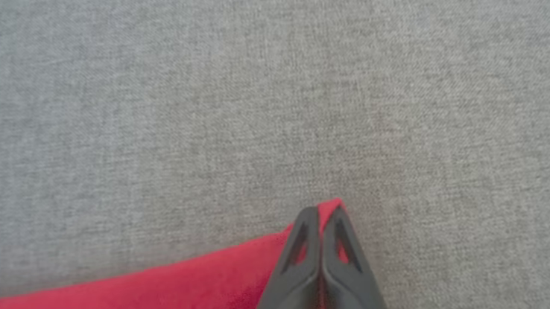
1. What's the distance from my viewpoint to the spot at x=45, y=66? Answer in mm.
146
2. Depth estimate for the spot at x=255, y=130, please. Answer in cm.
12.1
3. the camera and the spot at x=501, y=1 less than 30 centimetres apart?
yep
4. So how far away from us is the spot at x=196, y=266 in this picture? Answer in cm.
10.8
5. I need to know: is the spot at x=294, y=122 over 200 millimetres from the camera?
nope
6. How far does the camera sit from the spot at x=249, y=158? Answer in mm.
118
